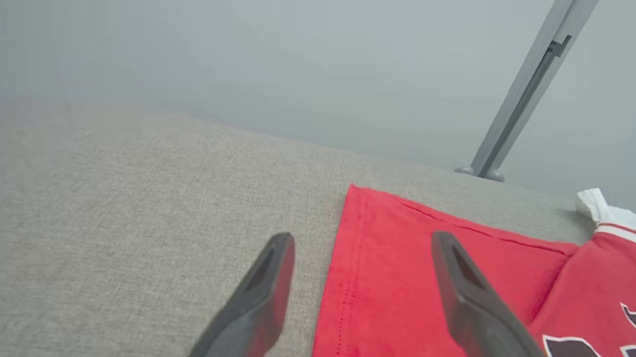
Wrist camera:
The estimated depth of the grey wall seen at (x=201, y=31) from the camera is 22.8 in.
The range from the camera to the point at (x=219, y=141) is 12.9 in.
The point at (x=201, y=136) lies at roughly 12.9 in from the camera.
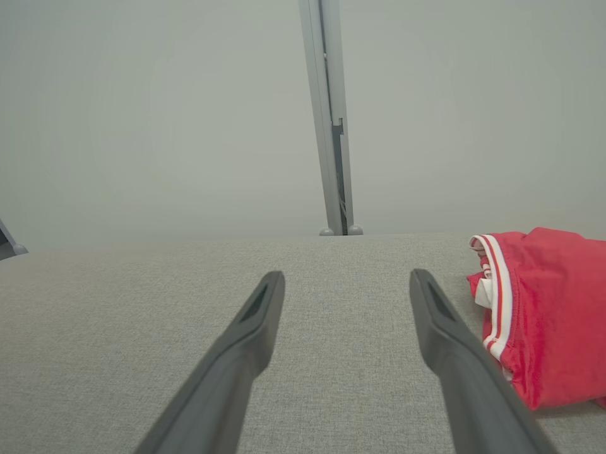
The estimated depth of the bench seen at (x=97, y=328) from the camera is 14.1 in.
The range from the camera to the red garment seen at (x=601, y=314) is 7.7 in.
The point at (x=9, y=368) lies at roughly 12.8 in from the camera.
